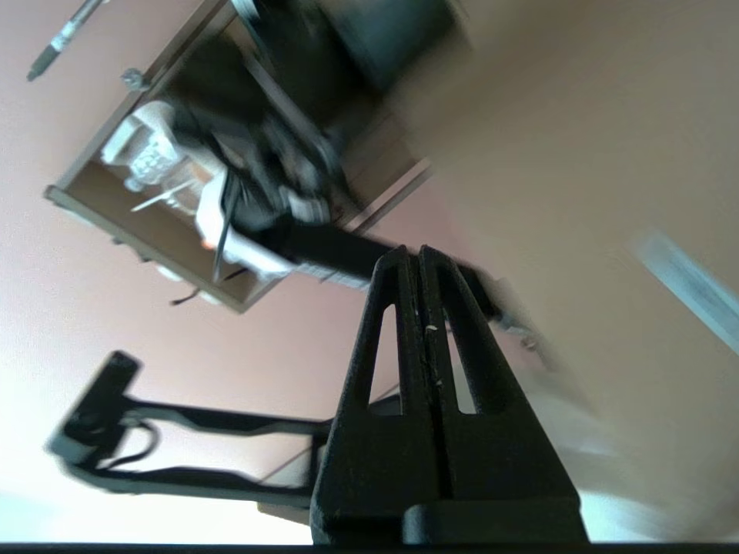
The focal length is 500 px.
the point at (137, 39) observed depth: 96 centimetres
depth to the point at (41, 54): 90 centimetres
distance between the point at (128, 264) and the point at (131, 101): 40 centimetres
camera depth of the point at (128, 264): 115 centimetres
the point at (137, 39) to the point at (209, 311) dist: 61 centimetres
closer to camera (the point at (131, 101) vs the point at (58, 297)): the point at (131, 101)
